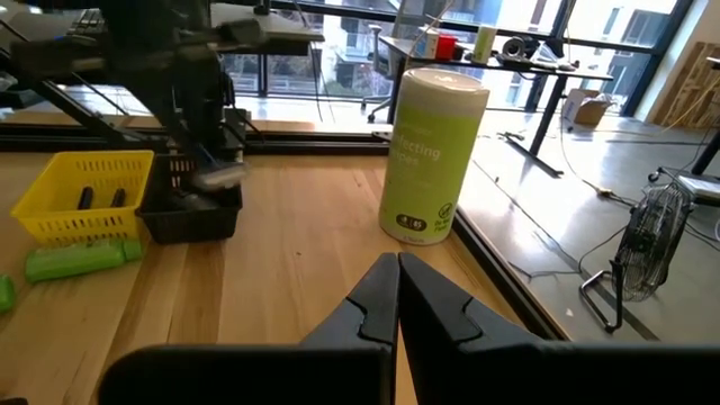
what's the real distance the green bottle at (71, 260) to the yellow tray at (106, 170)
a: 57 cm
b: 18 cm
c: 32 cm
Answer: b
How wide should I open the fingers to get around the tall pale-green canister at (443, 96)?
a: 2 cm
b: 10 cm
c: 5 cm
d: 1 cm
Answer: b
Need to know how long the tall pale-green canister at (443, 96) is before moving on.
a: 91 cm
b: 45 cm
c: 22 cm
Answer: c
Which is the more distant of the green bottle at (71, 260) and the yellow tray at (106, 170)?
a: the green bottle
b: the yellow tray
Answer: b
